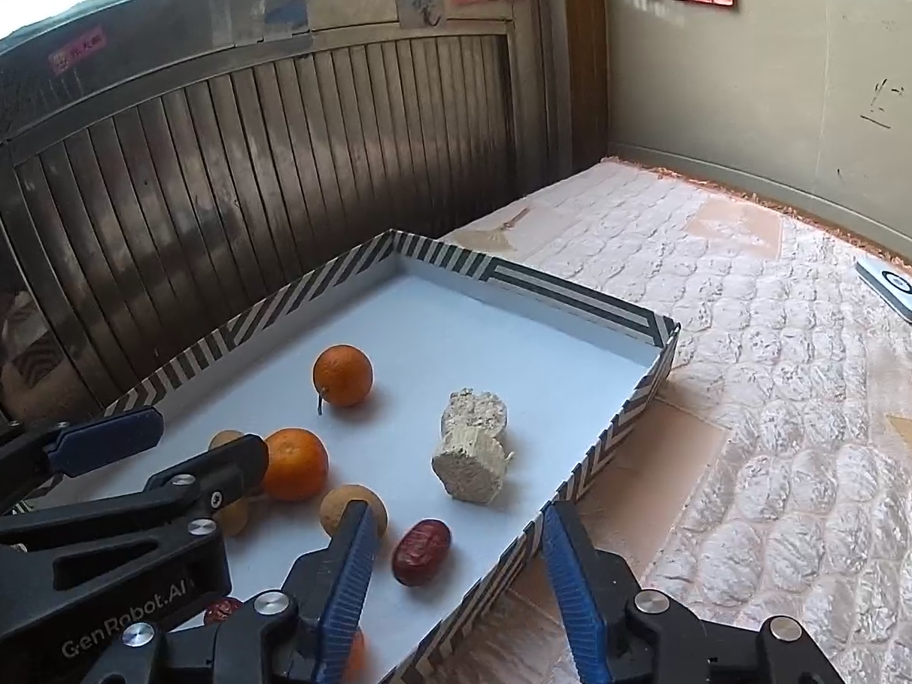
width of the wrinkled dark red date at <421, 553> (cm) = 1.8
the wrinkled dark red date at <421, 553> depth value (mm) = 164
